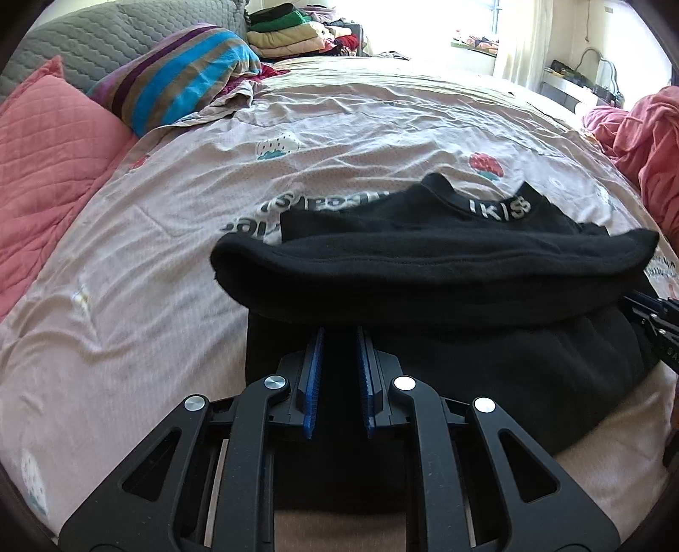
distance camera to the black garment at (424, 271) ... 11.9 cm
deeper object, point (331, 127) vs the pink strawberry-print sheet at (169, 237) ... Point (331, 127)
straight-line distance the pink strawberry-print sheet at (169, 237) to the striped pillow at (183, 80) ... 48.6 cm
